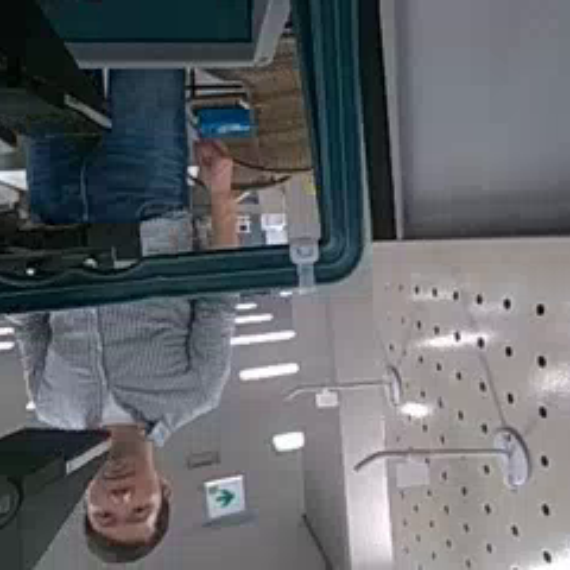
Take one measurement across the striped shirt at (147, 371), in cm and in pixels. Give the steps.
Physical size ≈ 47.0 cm
Opposite edges: (29, 387), (229, 361)
Size in the image = √((229 - 29)² + (387 - 361)²) = 202 px
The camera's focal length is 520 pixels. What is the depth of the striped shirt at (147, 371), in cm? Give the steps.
Depth = focal length × physical size / size in the image = 520 × 47.0 / 202 = 121.0 cm
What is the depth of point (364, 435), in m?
2.231
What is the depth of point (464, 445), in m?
0.372
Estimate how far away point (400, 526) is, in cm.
50.7
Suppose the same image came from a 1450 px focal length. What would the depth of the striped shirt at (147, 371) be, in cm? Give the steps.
Depth = focal length × physical size / size in the image = 1450 × 47.0 / 202 = 337.4 cm
